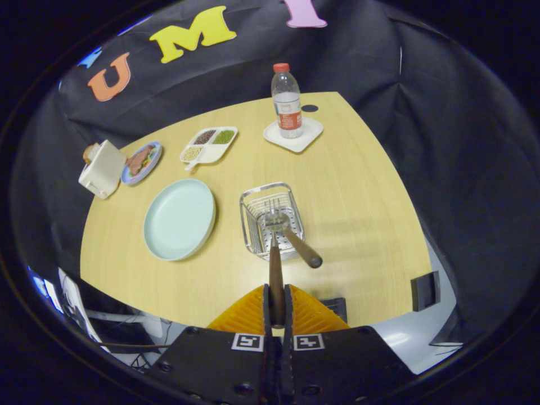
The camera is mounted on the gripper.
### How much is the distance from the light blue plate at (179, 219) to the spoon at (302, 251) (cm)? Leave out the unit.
32.0

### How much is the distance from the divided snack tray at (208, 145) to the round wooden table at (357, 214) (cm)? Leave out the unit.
43.2

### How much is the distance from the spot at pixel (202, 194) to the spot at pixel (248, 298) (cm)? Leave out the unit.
32.2

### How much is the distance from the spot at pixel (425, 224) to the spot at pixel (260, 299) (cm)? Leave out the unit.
101.1

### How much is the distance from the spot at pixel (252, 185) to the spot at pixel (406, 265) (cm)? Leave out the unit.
35.2

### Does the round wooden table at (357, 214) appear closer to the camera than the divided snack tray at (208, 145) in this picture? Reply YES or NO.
YES

